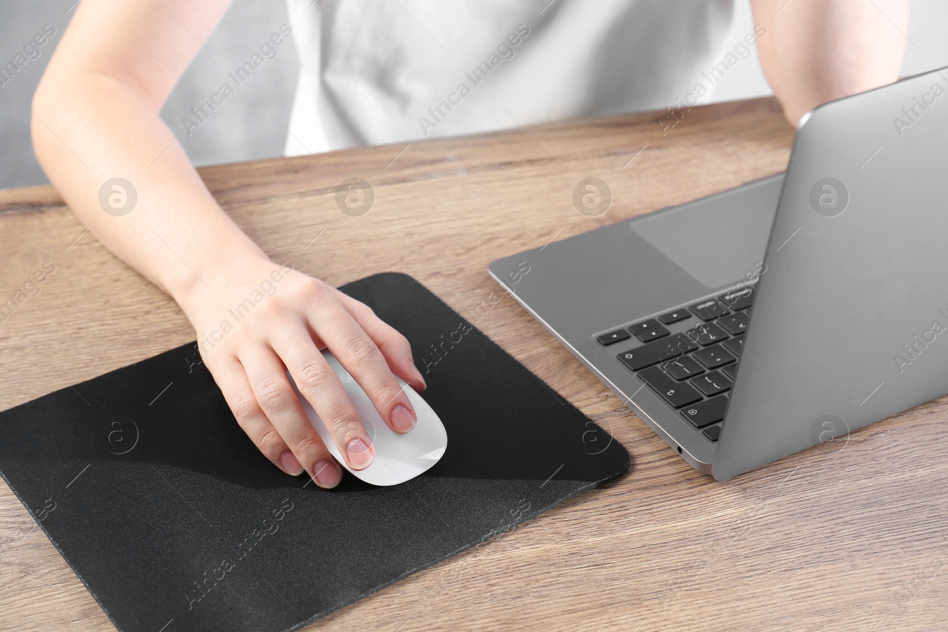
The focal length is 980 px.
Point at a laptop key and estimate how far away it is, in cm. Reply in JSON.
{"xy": [657, 352], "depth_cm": 57.4}
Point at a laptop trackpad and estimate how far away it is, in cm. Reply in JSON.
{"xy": [713, 233], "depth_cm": 68.8}
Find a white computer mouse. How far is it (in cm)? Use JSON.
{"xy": [381, 436], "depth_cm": 52.0}
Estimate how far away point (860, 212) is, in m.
0.439
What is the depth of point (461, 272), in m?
0.671
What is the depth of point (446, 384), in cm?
57.2
